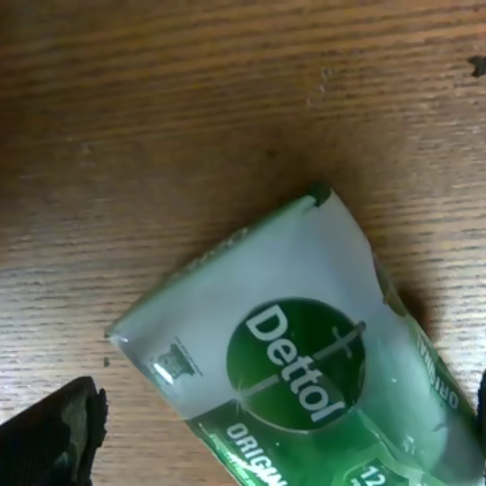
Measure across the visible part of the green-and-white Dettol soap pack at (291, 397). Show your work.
Real size ≈ 4.9 cm
Edges: (210, 448), (414, 321)
Apparent size = √((414 - 210)² + (448 - 321)²) = 240 px
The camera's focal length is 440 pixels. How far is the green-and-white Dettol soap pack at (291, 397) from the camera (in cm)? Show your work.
Distance = focal length × real size / apparent size = 440 × 4.9 / 240 = 9.0 cm
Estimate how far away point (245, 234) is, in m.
0.087
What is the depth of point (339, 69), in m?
0.096
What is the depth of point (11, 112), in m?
0.105
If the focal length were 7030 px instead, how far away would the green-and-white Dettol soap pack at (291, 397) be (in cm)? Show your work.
Distance = focal length × real size / apparent size = 7030 × 4.9 / 240 = 143.5 cm
